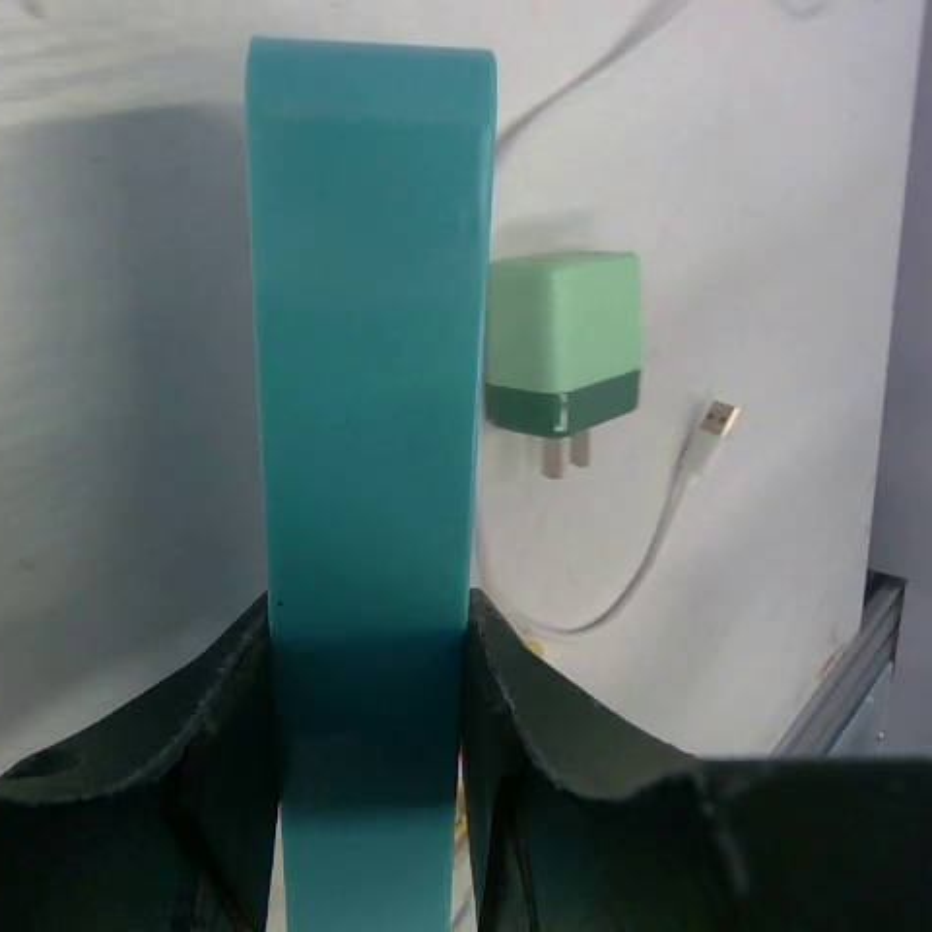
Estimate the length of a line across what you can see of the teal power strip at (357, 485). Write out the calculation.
Real size ≈ 2.9 cm
Endpoints: (265, 485), (472, 485)
Size in the image = 472 - 265 = 207 px
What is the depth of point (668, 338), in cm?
26.7
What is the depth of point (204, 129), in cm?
14.0
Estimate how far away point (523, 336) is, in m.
0.193
